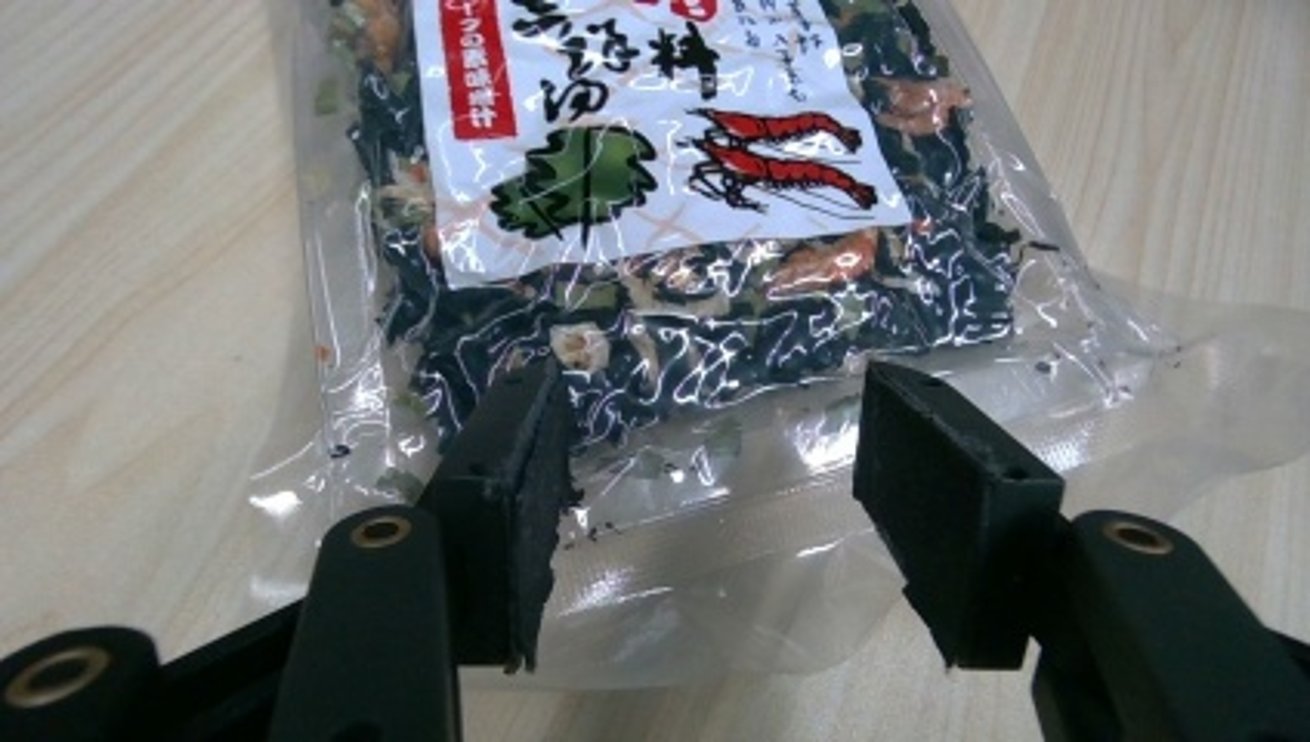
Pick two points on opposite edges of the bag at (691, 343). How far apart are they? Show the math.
True size ≈ 20.4 cm
Edge pixels: (319, 343), (1228, 343)
Apparent size = 1228 - 319 = 909 px
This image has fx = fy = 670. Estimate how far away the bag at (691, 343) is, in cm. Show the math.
Distance = focal length · true size / apparent size = 670 · 20.4 / 909 = 15.0 cm
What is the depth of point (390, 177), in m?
0.15
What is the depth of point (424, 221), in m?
0.14
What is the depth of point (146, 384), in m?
0.13
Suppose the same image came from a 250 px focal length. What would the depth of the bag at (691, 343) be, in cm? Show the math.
Distance = focal length · true size / apparent size = 250 · 20.4 / 909 = 5.6 cm
